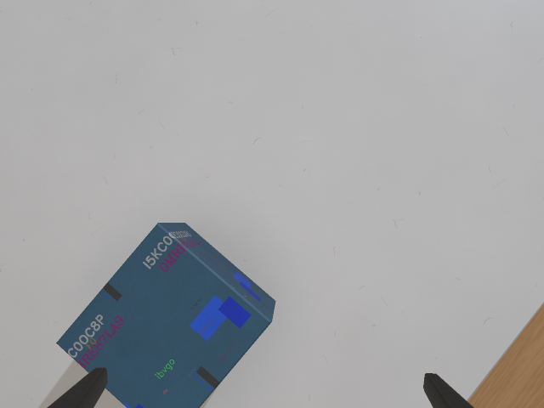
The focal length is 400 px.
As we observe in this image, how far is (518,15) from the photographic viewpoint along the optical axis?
227 millimetres

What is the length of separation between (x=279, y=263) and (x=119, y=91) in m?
0.139

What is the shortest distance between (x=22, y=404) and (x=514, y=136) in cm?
32.1

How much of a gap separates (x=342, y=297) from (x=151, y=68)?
0.174 meters

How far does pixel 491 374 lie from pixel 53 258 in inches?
40.73

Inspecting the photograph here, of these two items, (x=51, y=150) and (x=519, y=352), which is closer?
(x=51, y=150)

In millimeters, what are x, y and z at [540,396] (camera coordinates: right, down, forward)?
(634, 455, 936)

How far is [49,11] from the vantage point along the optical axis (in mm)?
240

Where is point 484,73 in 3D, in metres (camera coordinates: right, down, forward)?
(0.122, -0.074, 0.226)

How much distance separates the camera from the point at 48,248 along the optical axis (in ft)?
0.763

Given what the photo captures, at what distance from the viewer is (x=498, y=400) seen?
0.940m

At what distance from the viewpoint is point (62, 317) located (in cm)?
23.0

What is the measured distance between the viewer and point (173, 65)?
9.23 inches

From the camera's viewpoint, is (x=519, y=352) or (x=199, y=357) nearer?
(x=199, y=357)

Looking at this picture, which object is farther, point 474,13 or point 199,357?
point 474,13

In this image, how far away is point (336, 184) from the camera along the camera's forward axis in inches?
8.93

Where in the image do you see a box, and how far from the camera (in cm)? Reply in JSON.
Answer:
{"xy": [169, 321], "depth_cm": 17.9}

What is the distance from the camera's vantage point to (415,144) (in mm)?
226
